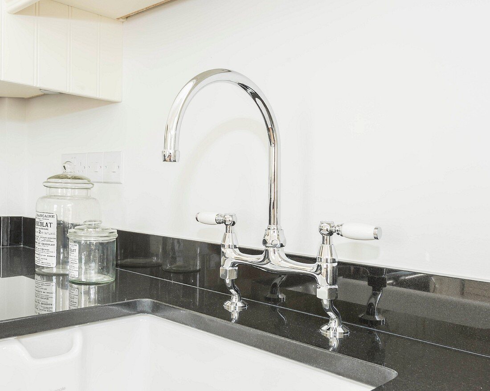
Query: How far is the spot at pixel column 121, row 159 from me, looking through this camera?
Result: 62.7 in.
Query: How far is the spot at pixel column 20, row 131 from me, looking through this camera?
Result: 75.9 in.
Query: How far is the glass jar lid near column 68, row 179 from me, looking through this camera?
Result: 59.5 in.
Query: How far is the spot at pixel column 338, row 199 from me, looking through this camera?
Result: 47.6 in.
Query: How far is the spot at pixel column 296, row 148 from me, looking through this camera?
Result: 49.6 in.
